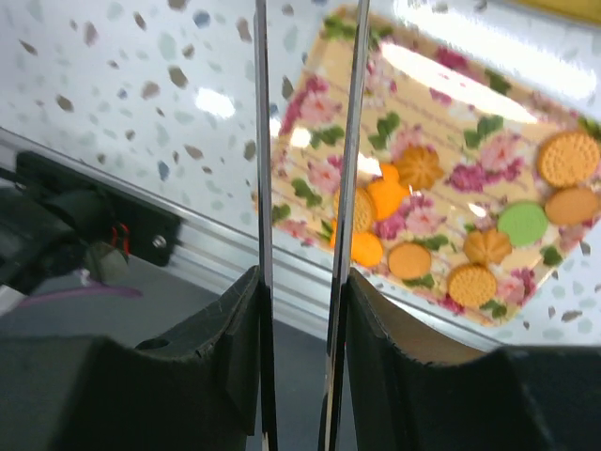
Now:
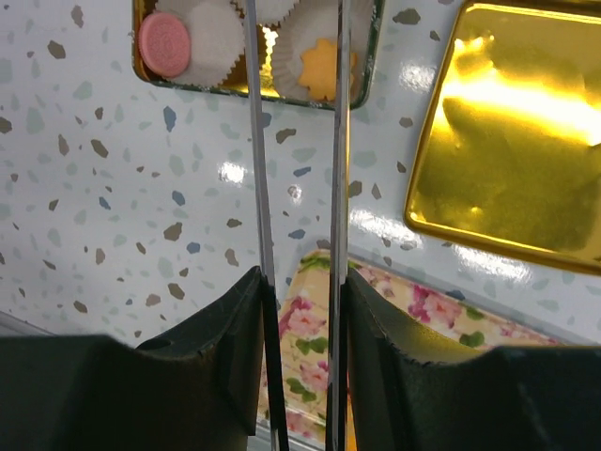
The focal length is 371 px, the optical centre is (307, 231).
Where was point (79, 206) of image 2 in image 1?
out of view
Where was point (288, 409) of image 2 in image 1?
[290, 218]
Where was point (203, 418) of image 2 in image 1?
on the gripper
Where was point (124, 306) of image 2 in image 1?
[116, 100]
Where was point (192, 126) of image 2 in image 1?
out of view
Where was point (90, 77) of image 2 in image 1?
out of view
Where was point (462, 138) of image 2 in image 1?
out of view
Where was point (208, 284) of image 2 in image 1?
[214, 65]
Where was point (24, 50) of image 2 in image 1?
out of view
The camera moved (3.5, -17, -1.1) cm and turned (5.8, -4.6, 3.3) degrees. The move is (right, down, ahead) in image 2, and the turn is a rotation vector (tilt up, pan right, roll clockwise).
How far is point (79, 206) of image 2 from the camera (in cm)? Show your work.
Same point in image 1: out of view, so can't triangulate
Depth by eye ≈ 38.4 cm
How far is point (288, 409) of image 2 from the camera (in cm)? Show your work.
Same point in image 1: (290, 218)
Lens distortion: small
With the camera's turn undone = (290, 218) rotated by (-5.8, 4.6, -3.3) degrees = (320, 256)
Disparity in y = 256 − 409 = -153 px
Pixels from centre = 256 − 231 = 25 px
Depth = (focal length × move down − pixels from centre × move ahead) / disparity = (371 × (-17) − 25 × (-1.1)) / (-153) = (-6307 − (-27.5)) / (-153) = -6279.5 / (-153) = 41.0 cm
